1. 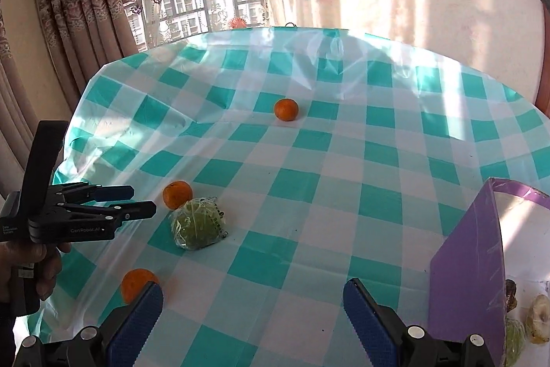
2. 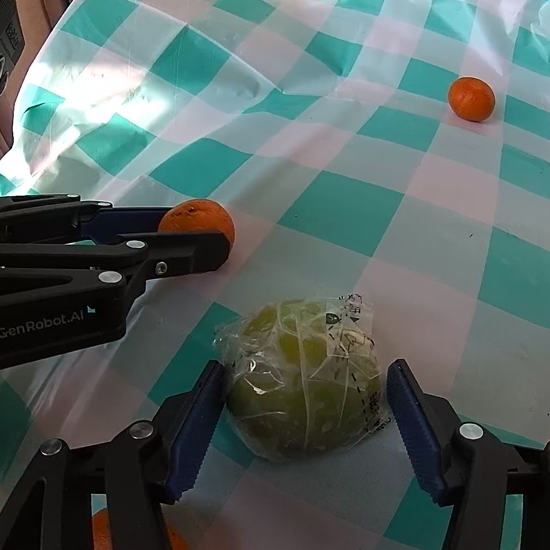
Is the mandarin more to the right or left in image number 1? Left.
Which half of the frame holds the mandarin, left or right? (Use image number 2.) Right.
